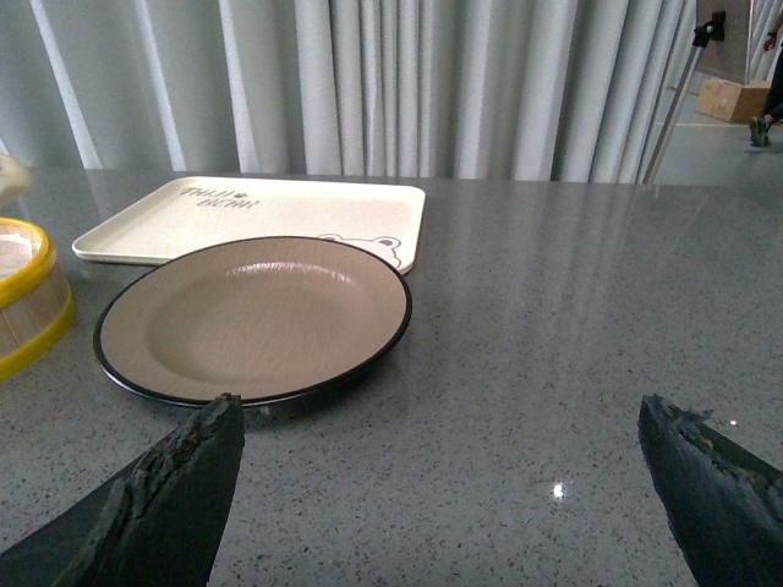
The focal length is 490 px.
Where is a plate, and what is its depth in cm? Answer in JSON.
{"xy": [264, 321], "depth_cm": 39.5}
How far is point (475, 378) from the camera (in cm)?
36.1
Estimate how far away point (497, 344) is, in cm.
39.8
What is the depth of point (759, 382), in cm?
35.7
